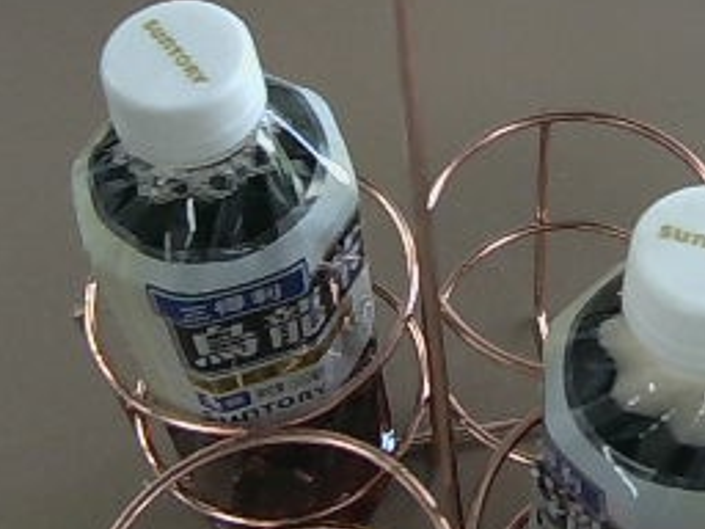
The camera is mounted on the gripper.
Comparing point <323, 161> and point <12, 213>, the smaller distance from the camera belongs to point <323, 161>.
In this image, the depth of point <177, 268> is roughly 10.7 inches.
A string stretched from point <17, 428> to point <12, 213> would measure 3.6 inches.
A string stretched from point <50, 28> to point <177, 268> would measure 12.8 inches.
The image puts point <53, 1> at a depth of 22.6 inches.
